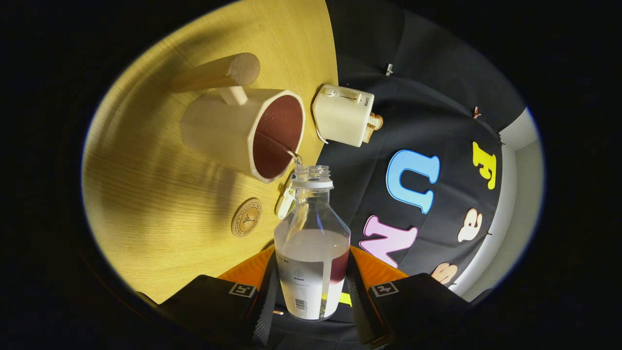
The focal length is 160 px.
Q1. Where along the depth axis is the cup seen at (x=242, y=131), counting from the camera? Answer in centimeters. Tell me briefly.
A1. Estimated at 7.3 centimetres.

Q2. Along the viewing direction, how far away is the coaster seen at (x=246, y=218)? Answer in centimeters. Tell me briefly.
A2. Around 25.5 centimetres.

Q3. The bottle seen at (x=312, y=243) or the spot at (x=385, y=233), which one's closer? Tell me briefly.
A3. Going with the bottle seen at (x=312, y=243).

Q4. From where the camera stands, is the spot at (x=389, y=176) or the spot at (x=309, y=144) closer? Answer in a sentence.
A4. The nearer one is the spot at (x=309, y=144).

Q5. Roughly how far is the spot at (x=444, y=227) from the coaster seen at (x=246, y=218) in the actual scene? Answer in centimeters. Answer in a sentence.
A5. That's roughly 93.4 centimetres.

